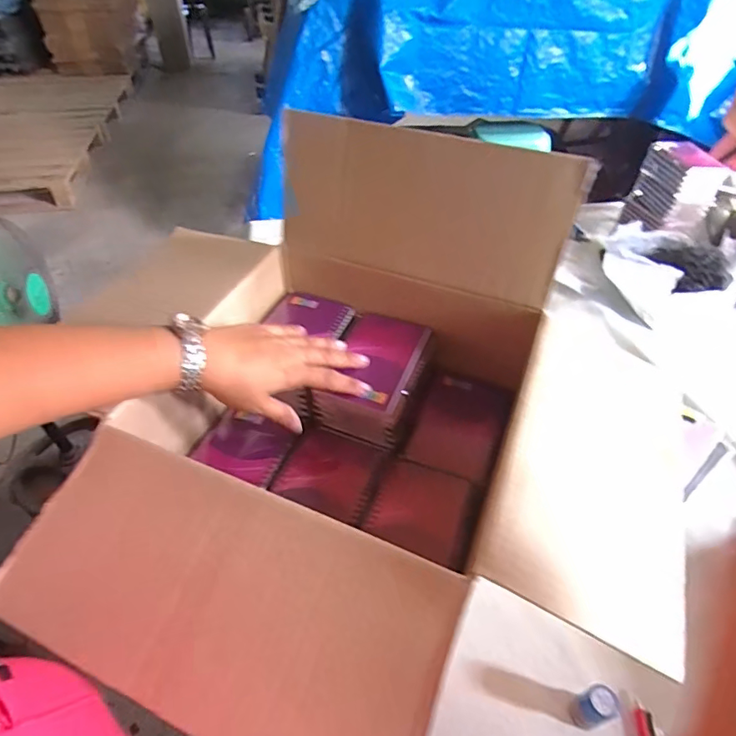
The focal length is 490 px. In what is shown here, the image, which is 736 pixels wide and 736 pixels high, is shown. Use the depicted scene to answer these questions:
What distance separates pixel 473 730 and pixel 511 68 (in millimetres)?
2142

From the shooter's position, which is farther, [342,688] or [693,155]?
[693,155]

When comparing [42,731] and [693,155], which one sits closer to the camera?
[42,731]

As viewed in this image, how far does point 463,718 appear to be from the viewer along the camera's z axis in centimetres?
50.0

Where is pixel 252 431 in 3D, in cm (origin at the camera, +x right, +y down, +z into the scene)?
(-12.6, 7.0, 53.4)

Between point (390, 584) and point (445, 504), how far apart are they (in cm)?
16.5

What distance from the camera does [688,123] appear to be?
6.514ft

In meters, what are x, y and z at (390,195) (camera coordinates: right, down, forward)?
(0.024, -0.178, 0.507)

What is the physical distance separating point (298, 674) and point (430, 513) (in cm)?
19.9

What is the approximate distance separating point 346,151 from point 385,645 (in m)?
0.433

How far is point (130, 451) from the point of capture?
36.7 centimetres

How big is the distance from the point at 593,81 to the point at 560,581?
2.243 meters

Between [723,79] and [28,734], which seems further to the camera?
[723,79]

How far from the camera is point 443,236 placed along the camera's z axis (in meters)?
0.496

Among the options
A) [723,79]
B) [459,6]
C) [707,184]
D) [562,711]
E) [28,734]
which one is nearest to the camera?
[28,734]

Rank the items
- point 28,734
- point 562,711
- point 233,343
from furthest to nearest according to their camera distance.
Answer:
point 562,711 → point 233,343 → point 28,734

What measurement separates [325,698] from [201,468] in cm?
17.0

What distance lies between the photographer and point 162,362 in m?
0.392

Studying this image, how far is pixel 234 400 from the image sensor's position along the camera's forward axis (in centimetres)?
43.6

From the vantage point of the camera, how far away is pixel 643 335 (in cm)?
89.5

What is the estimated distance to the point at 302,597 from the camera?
31.0 cm

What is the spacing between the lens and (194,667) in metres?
0.300

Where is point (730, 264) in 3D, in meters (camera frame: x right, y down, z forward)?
(0.673, -0.191, 0.910)
